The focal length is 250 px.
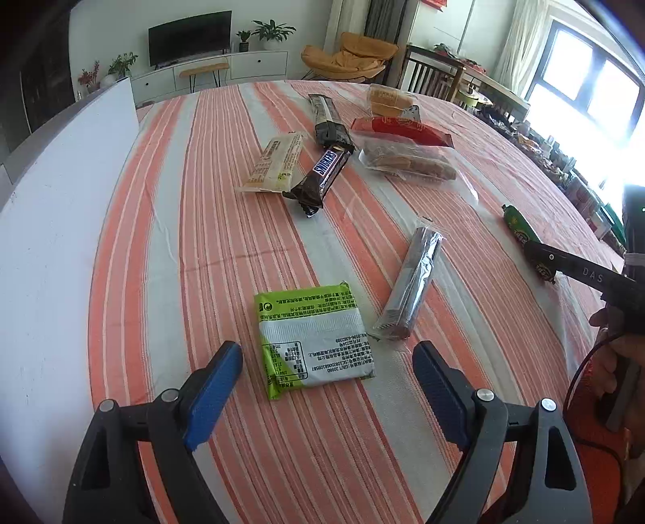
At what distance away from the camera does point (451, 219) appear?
8.17 inches

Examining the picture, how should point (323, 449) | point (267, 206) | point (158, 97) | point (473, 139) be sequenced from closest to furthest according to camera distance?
point (323, 449)
point (267, 206)
point (473, 139)
point (158, 97)

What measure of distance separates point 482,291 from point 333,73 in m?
1.985

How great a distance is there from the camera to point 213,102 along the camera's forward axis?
0.322 m

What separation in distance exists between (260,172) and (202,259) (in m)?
0.084

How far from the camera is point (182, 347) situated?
0.377 ft

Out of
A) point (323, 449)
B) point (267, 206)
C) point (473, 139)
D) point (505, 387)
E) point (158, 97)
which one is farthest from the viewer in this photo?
point (158, 97)

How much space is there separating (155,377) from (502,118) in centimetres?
123.4

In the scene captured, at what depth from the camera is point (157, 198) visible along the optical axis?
174 mm

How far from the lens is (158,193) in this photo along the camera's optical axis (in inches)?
7.00

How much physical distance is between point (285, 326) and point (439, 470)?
11.8 cm

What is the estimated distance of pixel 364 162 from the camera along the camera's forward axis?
220 millimetres

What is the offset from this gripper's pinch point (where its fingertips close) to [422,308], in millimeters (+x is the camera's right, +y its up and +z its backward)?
(62, 14, -19)

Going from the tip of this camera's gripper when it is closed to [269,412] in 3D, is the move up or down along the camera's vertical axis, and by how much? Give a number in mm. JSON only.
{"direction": "down", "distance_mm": 31}

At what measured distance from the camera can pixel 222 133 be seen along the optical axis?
0.810 feet

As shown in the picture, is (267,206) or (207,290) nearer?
(207,290)

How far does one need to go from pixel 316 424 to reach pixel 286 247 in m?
0.109

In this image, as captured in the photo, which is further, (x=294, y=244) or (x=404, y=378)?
(x=294, y=244)

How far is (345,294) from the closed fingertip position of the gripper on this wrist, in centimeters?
2.7

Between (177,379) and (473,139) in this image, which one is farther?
(473,139)

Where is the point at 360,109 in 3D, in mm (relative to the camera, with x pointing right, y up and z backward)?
(59, 283, -348)

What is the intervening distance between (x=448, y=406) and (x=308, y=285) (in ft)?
0.334

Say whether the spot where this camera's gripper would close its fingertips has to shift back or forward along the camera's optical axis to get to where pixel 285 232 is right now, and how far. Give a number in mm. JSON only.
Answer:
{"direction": "forward", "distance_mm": 38}

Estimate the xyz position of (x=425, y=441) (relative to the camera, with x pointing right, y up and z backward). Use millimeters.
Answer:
(54, -88, -103)

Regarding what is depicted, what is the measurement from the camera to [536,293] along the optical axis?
0.176 meters

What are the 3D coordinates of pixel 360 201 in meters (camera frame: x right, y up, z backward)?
(0.029, 0.062, -0.199)

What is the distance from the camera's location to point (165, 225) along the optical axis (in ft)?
0.520
